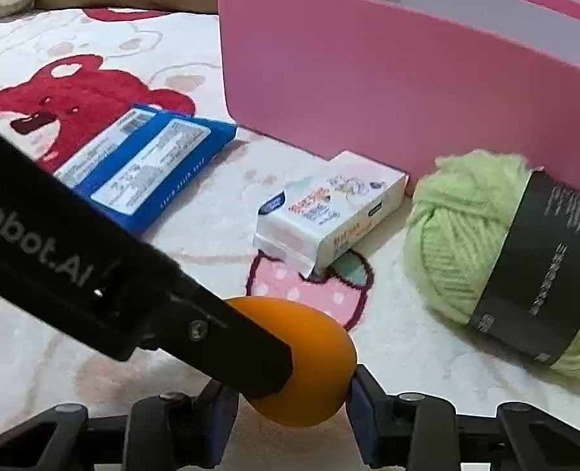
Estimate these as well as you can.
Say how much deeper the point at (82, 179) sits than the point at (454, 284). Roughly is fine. approx. 3 inches
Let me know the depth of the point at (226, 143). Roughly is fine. approx. 12 inches
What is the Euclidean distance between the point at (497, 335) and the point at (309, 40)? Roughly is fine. approx. 7 inches
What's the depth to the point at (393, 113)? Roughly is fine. approx. 10 inches
